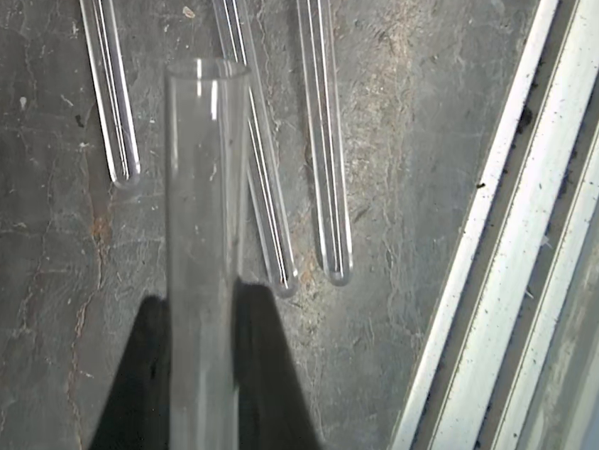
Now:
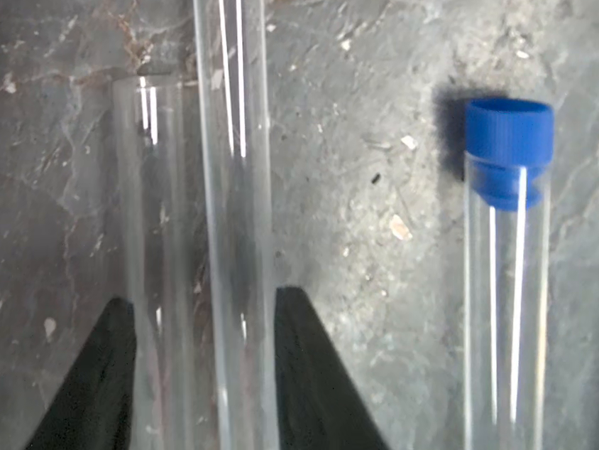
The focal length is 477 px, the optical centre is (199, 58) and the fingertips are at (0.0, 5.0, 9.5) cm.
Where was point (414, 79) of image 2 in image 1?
out of view
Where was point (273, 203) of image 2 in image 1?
[127, 12]
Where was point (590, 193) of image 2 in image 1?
out of view
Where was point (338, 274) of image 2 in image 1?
[163, 41]
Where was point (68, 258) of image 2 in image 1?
[28, 62]
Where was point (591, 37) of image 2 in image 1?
out of view
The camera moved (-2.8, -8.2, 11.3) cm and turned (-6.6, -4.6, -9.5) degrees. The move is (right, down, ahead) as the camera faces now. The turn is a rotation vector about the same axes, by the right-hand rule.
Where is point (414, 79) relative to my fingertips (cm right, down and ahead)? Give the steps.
Same point in image 1: out of view, so can't triangulate
Depth ≈ 10.6 cm
Right of the camera = (x − centre x) × depth / focal length = (414 − 199) × 10.6 / 477 = 4.8 cm
Down from the camera = (y − centre y) × depth / focal length = (79 − 58) × 10.6 / 477 = 0.5 cm
Offset = (right, down, depth) − fingertips = (4.8, 0.5, 10.6) − (0.0, 5.0, 9.5) = (4.8, -4.5, 1.1) cm
If I closed now, would that point be between the fingertips? no
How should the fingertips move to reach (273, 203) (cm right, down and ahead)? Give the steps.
Same point in image 1: (127, 12)
Lens distortion: small
With the camera's turn undone = (127, 12) rotated by (6.6, 4.6, 9.5) degrees = (178, -52)
Parallax in y = -52 − 203 = -255 px
Pixels from centre = -52 − 58 = -110 px
Depth = (focal length × move down − pixels from centre × move ahead) / parallax = (477 × (-8.2) − (-110) × 11.3) / (-255) = (-3911.4 − (-1243)) / (-255) = -2668.4 / (-255) = 10.5 cm
Right of the camera ≈ 1.6 cm
Down from the camera ≈ 3.0 cm
Offset = (right, down, depth) − fingertips = (1.6, 3.0, 10.5) − (0.0, 5.0, 9.5) = (1.6, -2.0, 1.0) cm
If I closed now, would that point be between the fingertips? no
